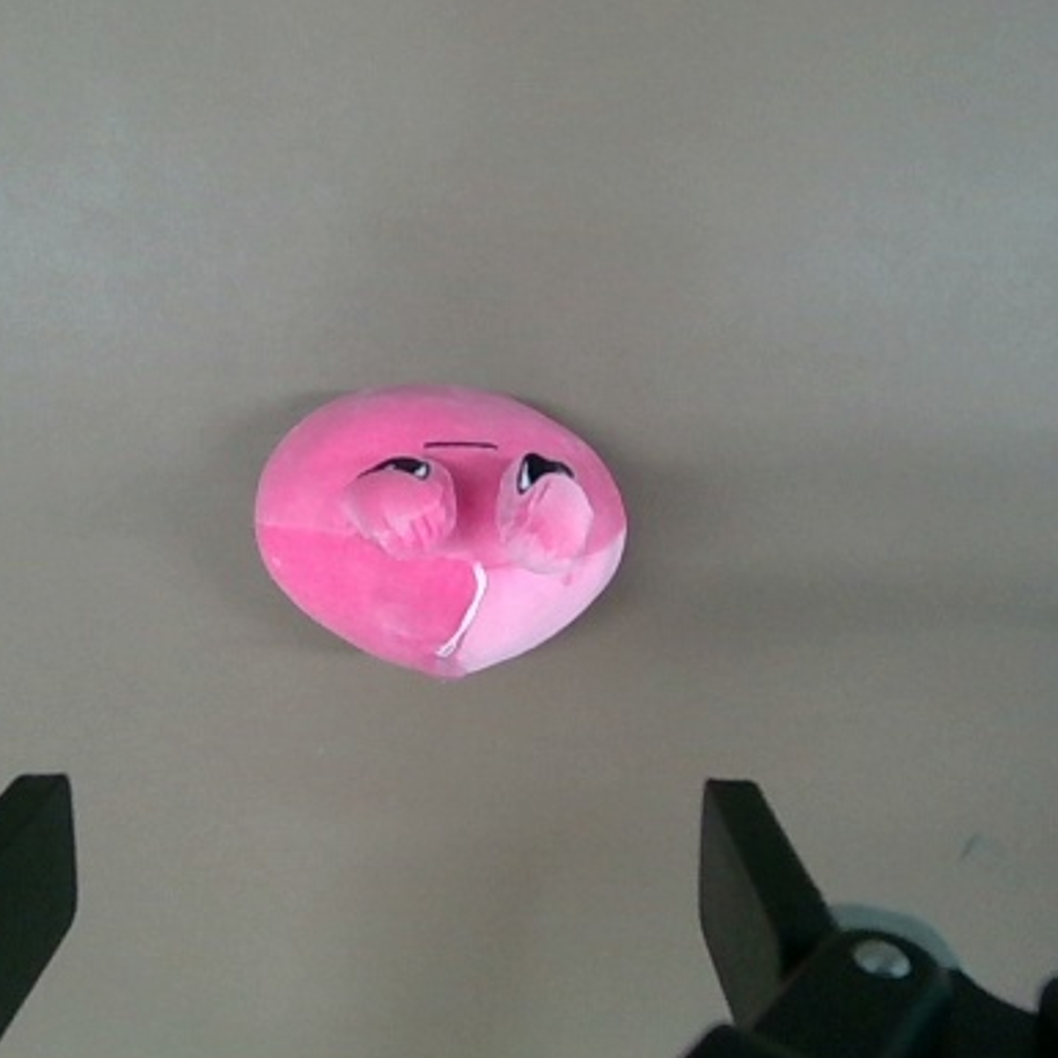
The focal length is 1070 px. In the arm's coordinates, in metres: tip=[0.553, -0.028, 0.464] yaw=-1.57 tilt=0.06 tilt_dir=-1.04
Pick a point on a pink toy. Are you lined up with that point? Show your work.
Pink toy: pixel (441, 534)
Where the gripper would land: (398, 540)
Error right in the picture ≈ 0.019 m
Error up in the picture ≈ 0.001 m
Picture right, in the arm's axes = (cos(yaw), sin(yaw)) = (cos(-1.57), sin(-1.57)) = (0.001, -1.000)
Picture up, in the arm's axes = (-sin(yaw), cos(yaw)) = (1.000, 0.001)
Move = error right × picture right + error up × picture up = 0.019 × (0.001, -1.000) + 0.001 × (1.000, 0.001) = (0.001, -0.019) m
Target = tip + move = (0.553, -0.028) + (0.001, -0.019) = (0.554, -0.047) m
Length of the move = √(0.001² + (-0.019)²) = 0.019 m
Lined up (within 0.02 m)? 0.019 < 0.02, so yes
